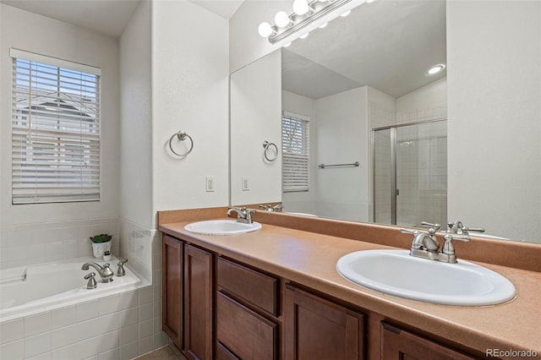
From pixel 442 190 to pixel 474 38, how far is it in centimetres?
61

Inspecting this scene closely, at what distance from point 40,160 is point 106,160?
18.8 inches

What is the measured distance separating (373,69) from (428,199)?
28.2 inches

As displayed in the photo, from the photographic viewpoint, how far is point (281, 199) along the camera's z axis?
1.95 m

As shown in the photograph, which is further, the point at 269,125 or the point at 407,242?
the point at 269,125

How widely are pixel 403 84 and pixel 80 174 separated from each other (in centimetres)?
265

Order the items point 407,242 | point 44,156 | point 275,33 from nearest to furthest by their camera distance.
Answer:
point 407,242 < point 275,33 < point 44,156

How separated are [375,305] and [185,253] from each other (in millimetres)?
1227

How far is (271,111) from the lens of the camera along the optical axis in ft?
6.72

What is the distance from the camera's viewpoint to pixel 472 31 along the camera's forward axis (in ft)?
3.52

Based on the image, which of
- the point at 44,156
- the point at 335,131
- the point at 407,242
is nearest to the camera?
the point at 407,242

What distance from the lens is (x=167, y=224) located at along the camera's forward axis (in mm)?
1936

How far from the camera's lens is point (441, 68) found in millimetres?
1146

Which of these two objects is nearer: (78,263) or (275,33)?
(275,33)

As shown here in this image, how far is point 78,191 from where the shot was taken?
2.43 m

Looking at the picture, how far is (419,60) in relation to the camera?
1226 millimetres

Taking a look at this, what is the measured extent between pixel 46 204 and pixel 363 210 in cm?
253

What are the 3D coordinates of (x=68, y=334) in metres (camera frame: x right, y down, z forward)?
(-1.19, 0.91, 1.59)

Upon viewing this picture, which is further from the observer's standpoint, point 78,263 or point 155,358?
point 78,263

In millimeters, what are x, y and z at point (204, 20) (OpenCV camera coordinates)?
(-535, -1286, 2180)

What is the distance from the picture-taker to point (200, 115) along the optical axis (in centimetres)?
216

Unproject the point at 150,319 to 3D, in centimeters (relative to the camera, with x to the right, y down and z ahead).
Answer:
(-84, 99, 191)

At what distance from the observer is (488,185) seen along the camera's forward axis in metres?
1.03
